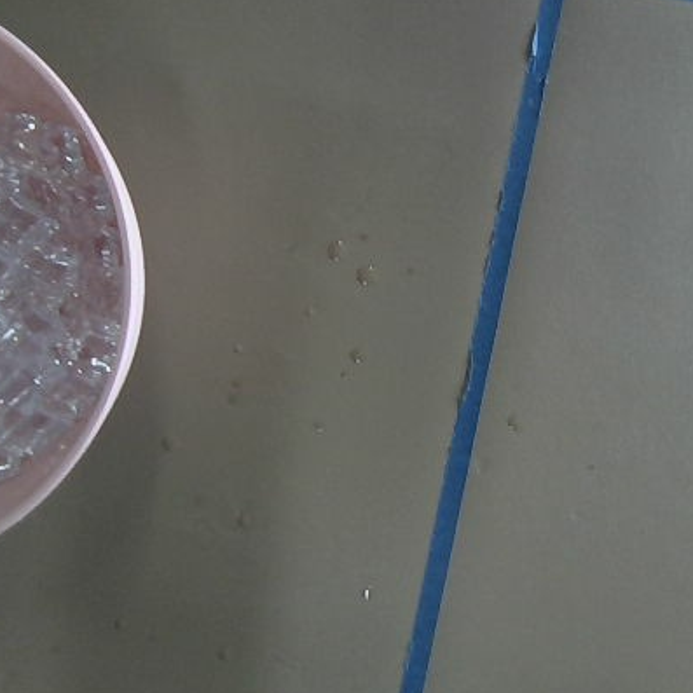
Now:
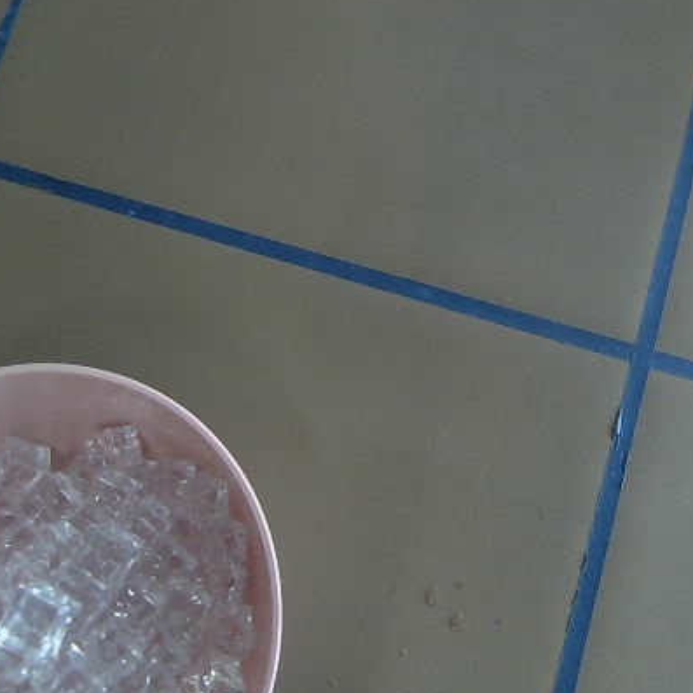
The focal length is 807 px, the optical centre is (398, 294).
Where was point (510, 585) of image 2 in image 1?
[420, 231]
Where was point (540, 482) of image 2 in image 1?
[447, 117]
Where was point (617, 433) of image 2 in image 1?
[532, 55]
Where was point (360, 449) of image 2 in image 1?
[239, 98]
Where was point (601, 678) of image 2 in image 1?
[523, 316]
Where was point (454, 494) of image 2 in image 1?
[352, 139]
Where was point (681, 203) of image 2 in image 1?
out of view
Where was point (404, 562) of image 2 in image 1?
[301, 217]
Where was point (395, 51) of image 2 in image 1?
out of view
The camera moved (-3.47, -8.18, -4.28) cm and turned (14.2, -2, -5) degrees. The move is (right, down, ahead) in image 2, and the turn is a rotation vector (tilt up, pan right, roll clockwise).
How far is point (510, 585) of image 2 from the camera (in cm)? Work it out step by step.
Match in image 1: (420, 231)
Lens distortion: small
With the camera's turn undone = (420, 231) rotated by (-14.2, 2, 5) degrees = (445, 436)
Disparity in y = 436 - 585 = -149 px
Pixels from centre = 436 - 294 = 142 px
Depth = (focal length × move down - pixels from centre × move ahead) / disparity = (807 × (-8.18) - 142 × (-4.28)) / (-149) = (-6601.26 - (-607.76)) / (-149) = -5993.5 / (-149) = 40.2 cm
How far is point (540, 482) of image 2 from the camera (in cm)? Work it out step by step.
Match in image 1: (447, 117)
Lens distortion: small
With the camera's turn undone = (447, 117) rotated by (-14.2, 2, 5) degrees = (480, 325)
Disparity in y = 325 - 482 = -157 px
Pixels from centre = 325 - 294 = 31 px
Depth = (focal length × move down - pixels from centre × move ahead) / disparity = (807 × (-8.18) - 31 × (-4.28)) / (-157) = (-6601.26 - (-132.68)) / (-157) = -6468.58 / (-157) = 41.2 cm
